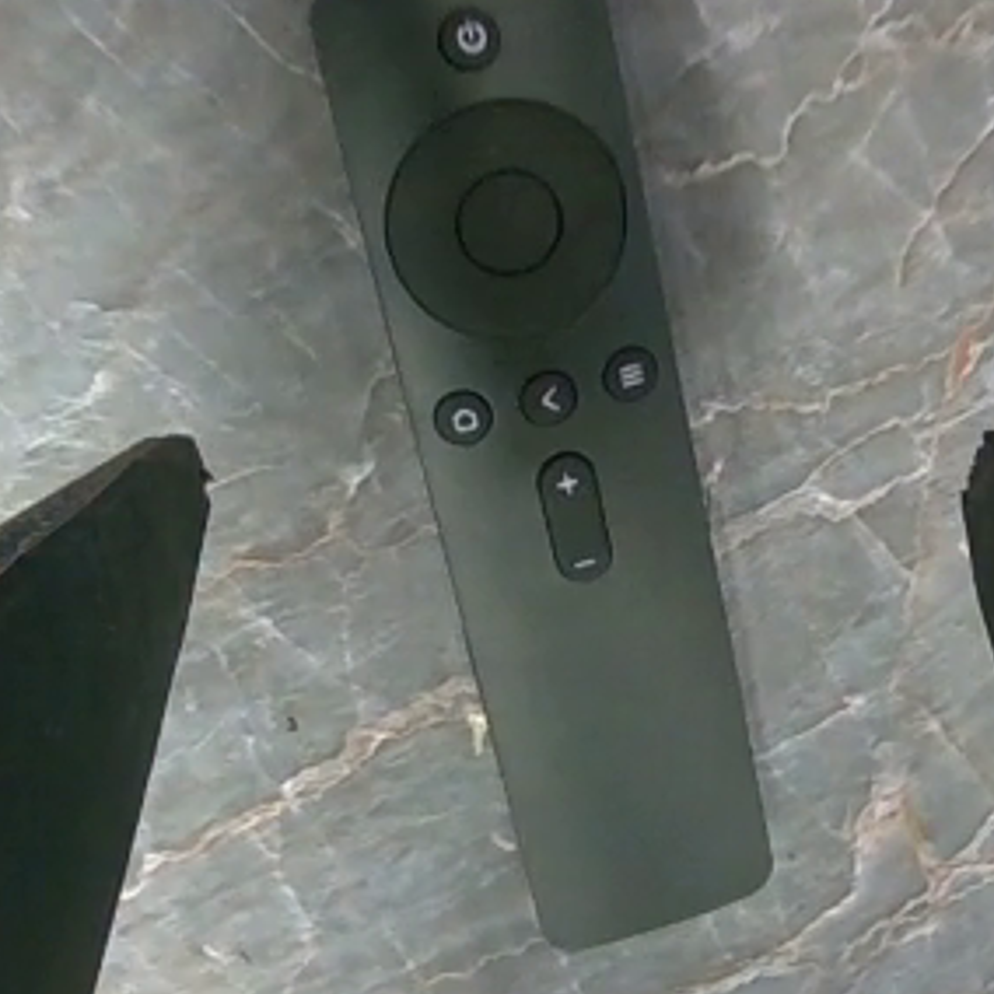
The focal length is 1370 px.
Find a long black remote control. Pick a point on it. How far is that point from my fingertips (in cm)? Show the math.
Where the fingertips would meet: at (578, 467), depth: about 14.9 cm
Long black remote control: at (470, 68), depth: about 17.5 cm
Forward = object depth - fingertip depth = 17.5 - 14.9 = 2.6 cm
Right of the fingertips: about -1.4 cm
Down from the fingertips: about -4.8 cm
Distance = sqrt(forward^2 + right^2 + down^2) = sqrt(2.6^2 + (-1.4)^2 + (-4.8)^2) = 5.6 cm
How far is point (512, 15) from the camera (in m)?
0.18
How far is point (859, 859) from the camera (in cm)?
23.5
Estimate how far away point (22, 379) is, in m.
0.19
